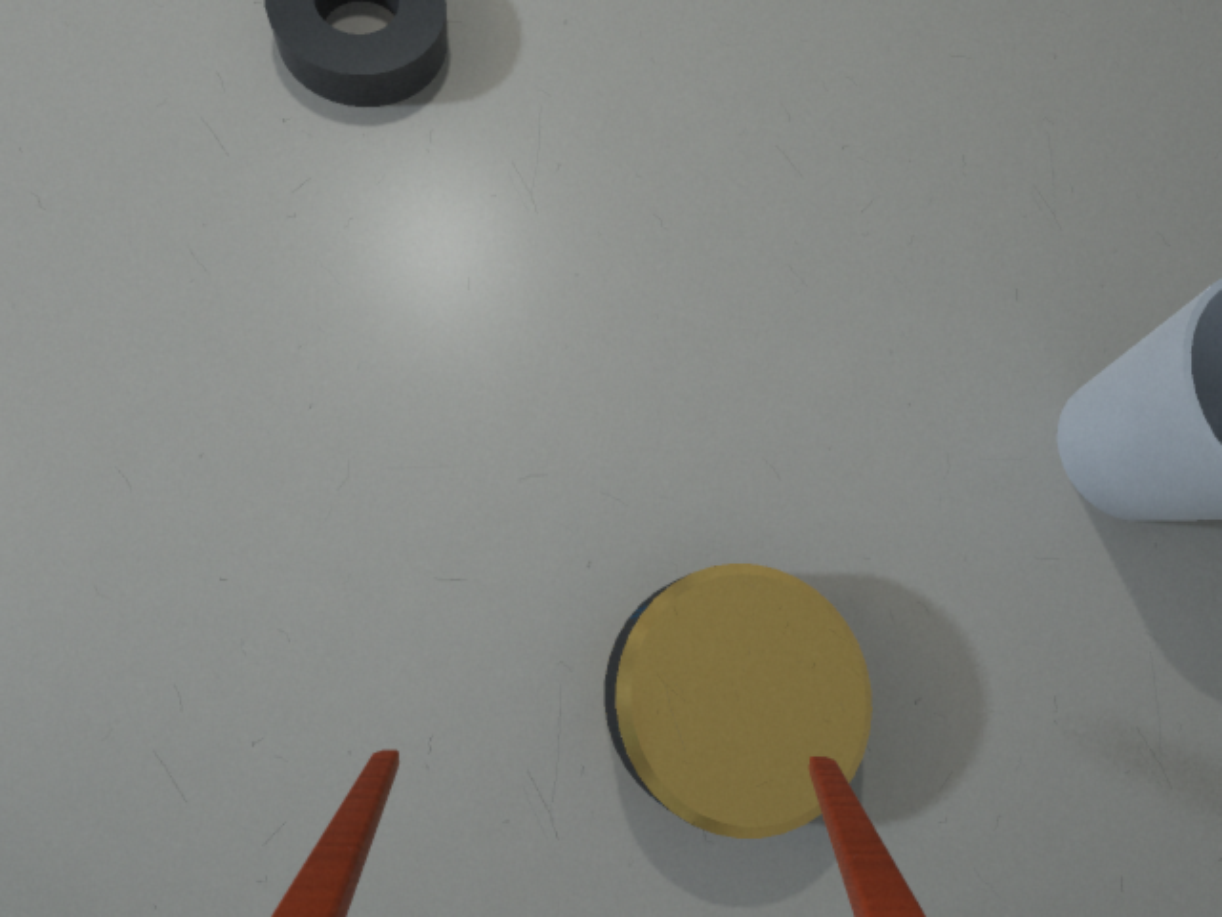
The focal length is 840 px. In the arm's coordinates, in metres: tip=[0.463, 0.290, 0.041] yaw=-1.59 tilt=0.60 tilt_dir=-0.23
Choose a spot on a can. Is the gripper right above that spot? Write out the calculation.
Can: pixel (737, 698)
Where the gripper would land, going straight down: (547, 720)
Offset right in the picture ≈ 0.057 m
Offset up in the picture ≈ 0.009 m
Picture right, in the arm's axes = (cos(yaw), sin(yaw)) = (cos(-1.59), sin(-1.59)) = (-0.019, -1.000)
Picture up, in the arm's axes = (-sin(yaw), cos(yaw)) = (1.000, -0.019)
Move = offset right × picture right + offset up × picture up = 0.057 × (-0.019, -1.000) + 0.009 × (1.000, -0.019) = (0.008, -0.057) m
Goal = tip + move = (0.463, 0.290) + (0.008, -0.057) = (0.471, 0.233) m
Length of the move = √(0.008² + (-0.057)²) = 0.058 m
Lined up (within 0.02 m)? 0.058 ≥ 0.02, so no
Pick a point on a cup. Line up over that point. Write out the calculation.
Cup: pixel (1154, 423)
Where the gripper would land, going straight down: (547, 720)
Offset right in the picture ≈ 0.196 m
Offset up in the picture ≈ 0.102 m
Picture right, in the arm's axes = (cos(yaw), sin(yaw)) = (cos(-1.59), sin(-1.59)) = (-0.019, -1.000)
Picture up, in the arm's axes = (-sin(yaw), cos(yaw)) = (1.000, -0.019)
Move = offset right × picture right + offset up × picture up = 0.196 × (-0.019, -1.000) + 0.102 × (1.000, -0.019) = (0.098, -0.198) m
Goal = tip + move = (0.463, 0.290) + (0.098, -0.198) = (0.561, 0.092) m
Length of the move = √(0.098² + (-0.198)²) = 0.221 m
Lined up before the move (within 0.02 m)? 0.221 ≥ 0.02, so no
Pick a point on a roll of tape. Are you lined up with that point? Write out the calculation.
Roll of tape: pixel (361, 60)
Where the gripper would land, going straight down: (547, 720)
Offset right in the picture ≈ -0.082 m
Offset up in the picture ≈ 0.238 m
Picture right, in the arm's axes = (cos(yaw), sin(yaw)) = (cos(-1.59), sin(-1.59)) = (-0.019, -1.000)
Picture up, in the arm's axes = (-sin(yaw), cos(yaw)) = (1.000, -0.019)
Move = offset right × picture right + offset up × picture up = -0.082 × (-0.019, -1.000) + 0.238 × (1.000, -0.019) = (0.240, 0.077) m
Goal = tip + move = (0.463, 0.290) + (0.240, 0.077) = (0.703, 0.367) m
Length of the move = √(0.240² + 0.077²) = 0.252 m
Lined up (within 0.02 m)? 0.252 ≥ 0.02, so no
